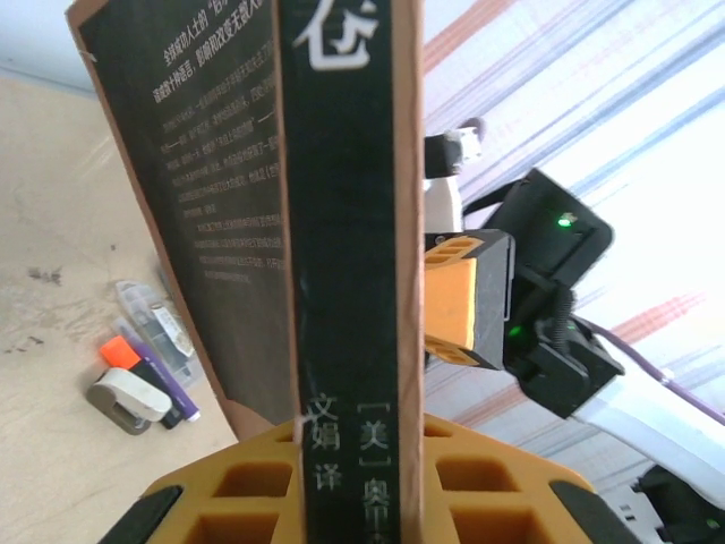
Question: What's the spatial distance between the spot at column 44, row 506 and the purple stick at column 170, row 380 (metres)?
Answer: About 0.160 m.

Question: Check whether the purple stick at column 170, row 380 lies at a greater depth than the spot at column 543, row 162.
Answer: No.

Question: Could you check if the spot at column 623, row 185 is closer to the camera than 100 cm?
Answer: Yes.

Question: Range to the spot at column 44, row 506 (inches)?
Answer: About 12.7 in.

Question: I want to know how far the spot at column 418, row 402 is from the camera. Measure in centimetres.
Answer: About 5.2 cm.

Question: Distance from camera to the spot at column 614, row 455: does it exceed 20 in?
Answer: Yes.

